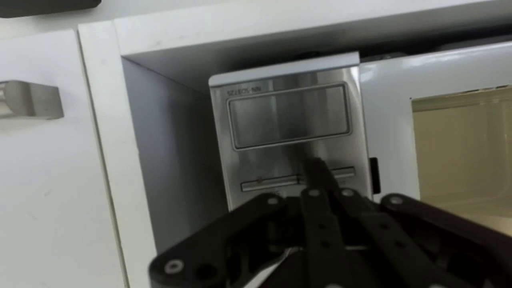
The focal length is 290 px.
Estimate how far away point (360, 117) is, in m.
0.166
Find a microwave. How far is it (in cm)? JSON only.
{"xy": [395, 97], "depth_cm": 19.6}
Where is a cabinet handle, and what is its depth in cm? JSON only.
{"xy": [29, 99], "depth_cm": 13.4}
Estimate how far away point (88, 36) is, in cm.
14.9
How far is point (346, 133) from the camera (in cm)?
16.7
